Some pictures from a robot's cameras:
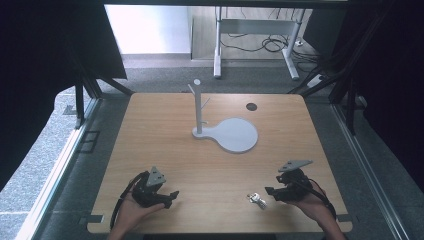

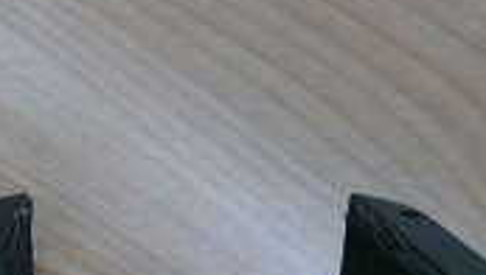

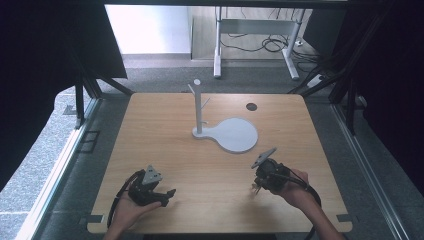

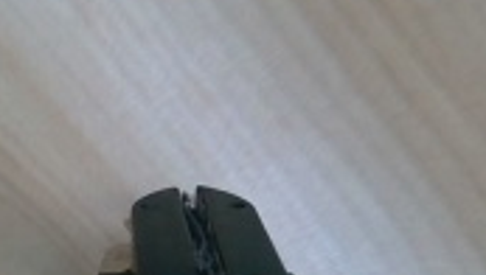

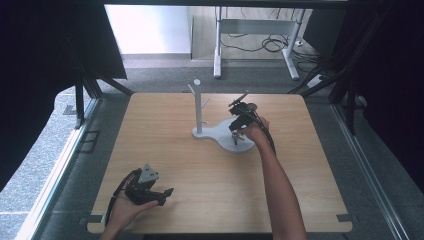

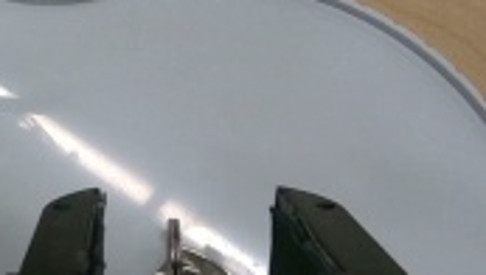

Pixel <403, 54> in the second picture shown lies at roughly 19.0 cm from the camera.
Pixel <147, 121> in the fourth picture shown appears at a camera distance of 17.8 cm.
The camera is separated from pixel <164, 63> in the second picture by 18.1 cm.
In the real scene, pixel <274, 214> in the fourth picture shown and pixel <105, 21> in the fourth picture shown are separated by 7.6 cm, point to point.
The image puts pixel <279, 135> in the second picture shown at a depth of 17.6 cm.
